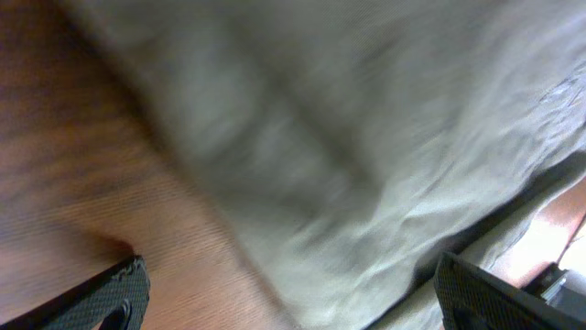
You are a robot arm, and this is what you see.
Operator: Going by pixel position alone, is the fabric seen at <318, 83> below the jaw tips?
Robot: no
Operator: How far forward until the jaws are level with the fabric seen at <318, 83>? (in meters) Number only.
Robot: 0.037
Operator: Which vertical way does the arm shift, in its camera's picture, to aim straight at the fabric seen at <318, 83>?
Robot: up
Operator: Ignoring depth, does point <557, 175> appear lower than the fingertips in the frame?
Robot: no
